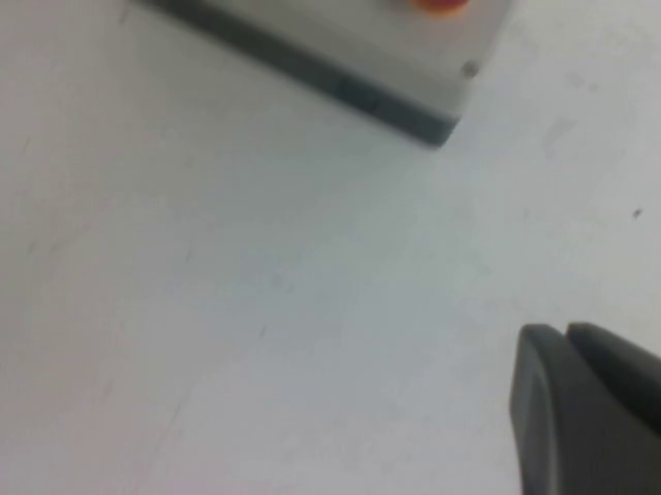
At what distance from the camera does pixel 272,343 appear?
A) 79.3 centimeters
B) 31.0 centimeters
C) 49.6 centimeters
B)
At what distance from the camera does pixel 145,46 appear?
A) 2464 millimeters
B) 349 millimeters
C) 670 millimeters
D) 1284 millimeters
B)
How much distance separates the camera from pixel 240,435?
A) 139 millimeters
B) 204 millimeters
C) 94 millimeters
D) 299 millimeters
D)
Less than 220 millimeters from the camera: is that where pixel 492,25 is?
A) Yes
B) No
B)
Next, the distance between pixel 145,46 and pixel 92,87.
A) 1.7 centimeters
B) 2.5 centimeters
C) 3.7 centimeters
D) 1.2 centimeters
C)
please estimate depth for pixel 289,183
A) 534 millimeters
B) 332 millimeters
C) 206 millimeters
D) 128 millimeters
B)
